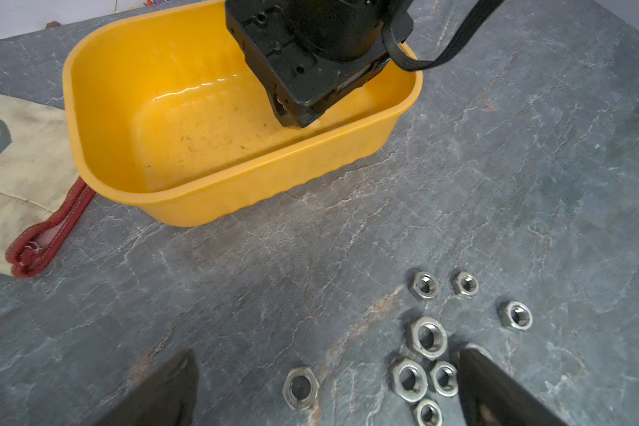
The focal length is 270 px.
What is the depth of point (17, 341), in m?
0.174
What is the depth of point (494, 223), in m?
0.235
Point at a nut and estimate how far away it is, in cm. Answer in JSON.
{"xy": [300, 386], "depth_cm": 17.5}
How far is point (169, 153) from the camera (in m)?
0.237
